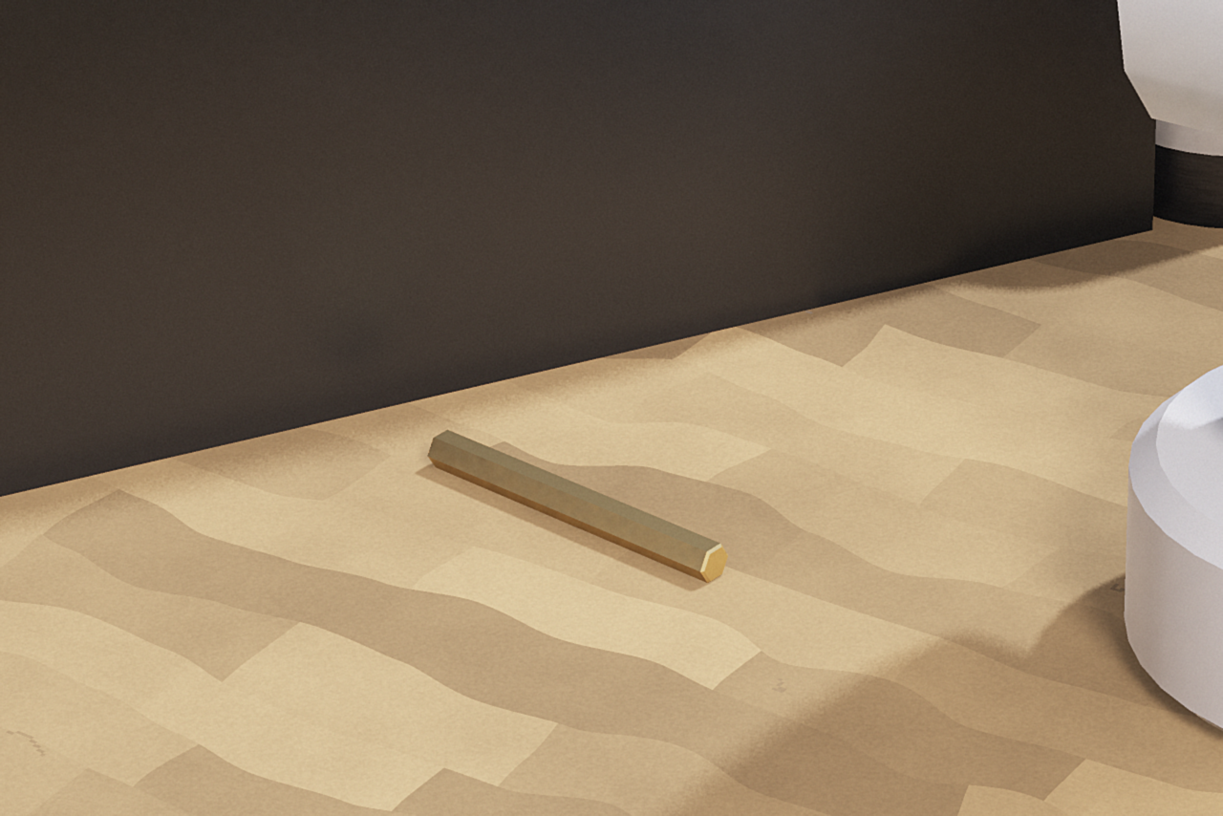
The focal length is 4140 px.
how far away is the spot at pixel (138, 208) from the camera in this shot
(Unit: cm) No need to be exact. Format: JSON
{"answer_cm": 68}

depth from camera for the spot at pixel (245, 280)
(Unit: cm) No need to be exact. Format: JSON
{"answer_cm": 70}

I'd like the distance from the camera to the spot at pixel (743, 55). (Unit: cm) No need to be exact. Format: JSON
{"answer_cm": 72}

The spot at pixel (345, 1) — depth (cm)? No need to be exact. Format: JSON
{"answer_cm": 68}

